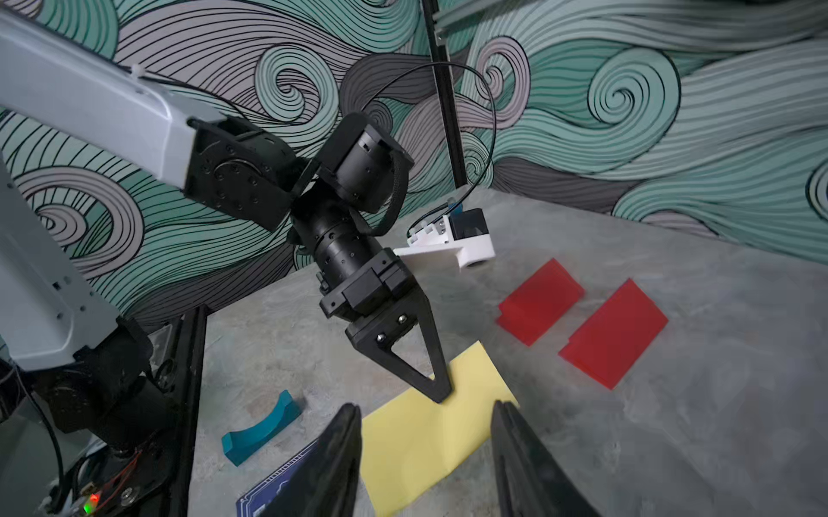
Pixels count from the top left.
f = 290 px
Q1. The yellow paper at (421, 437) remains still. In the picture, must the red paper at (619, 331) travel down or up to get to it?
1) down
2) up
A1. 1) down

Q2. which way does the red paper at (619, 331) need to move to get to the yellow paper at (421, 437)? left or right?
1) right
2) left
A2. 2) left

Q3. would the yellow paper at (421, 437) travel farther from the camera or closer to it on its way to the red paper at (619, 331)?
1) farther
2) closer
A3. 1) farther

